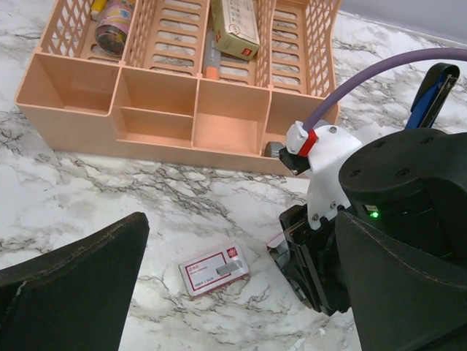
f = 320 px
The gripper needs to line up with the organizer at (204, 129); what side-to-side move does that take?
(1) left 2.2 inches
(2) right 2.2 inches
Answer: 1
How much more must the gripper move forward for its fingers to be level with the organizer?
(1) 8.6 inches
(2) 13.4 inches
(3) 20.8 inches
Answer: 1
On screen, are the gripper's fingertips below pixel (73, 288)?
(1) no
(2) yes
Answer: 1
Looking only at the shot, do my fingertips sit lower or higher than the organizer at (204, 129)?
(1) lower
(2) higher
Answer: 1
